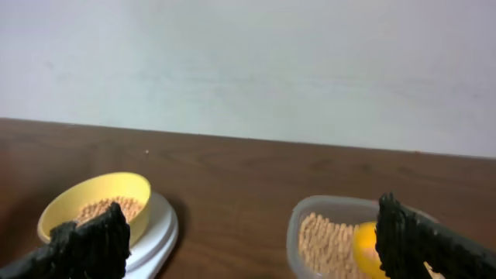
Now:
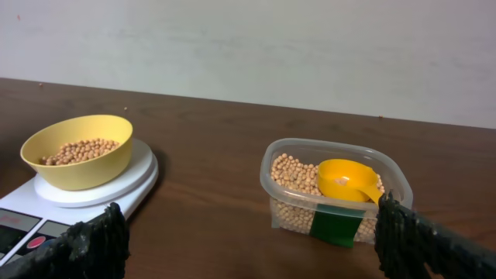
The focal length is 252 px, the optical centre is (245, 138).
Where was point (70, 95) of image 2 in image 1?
[95, 138]
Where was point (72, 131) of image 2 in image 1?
[92, 191]
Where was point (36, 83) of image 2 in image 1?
[64, 126]
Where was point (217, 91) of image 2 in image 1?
[237, 130]
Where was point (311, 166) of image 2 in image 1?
[343, 226]
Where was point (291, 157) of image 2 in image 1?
[320, 217]
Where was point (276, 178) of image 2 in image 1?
[305, 249]
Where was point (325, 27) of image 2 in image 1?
[348, 63]
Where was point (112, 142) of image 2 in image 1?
[131, 200]
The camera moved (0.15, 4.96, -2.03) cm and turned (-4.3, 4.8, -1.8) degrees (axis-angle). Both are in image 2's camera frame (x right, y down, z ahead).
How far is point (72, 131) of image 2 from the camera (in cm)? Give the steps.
Same point in image 1: (92, 191)
Lens distortion: small
With the camera's turn undone = (92, 191) rotated by (4.3, -4.8, 1.8) degrees = (62, 169)
Shift in y = 169 − 131 = 38 px
Pixels from centre = 169 − 138 = 31 px
Depth = (focal length × move down − pixels from centre × move ahead) ÷ shift = (252 × 4.96 − 31 × (-2.03)) ÷ 38 = (1249.92 − (-62.93)) ÷ 38 = 1312.85 ÷ 38 = 34.5 cm
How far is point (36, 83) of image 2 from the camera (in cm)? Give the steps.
Same point in image 1: (64, 126)
Lens distortion: small
With the camera's turn undone = (64, 126) rotated by (4.3, -4.8, 1.8) degrees = (29, 99)
Shift in y = 99 − 83 = 16 px
Pixels from centre = 99 − 138 = -39 px
Depth = (focal length × move down − pixels from centre × move ahead) ÷ shift = (252 × 4.96 − (-39) × (-2.03)) ÷ 16 = (1249.92 − 79.17) ÷ 16 = 1170.75 ÷ 16 = 73.2 cm
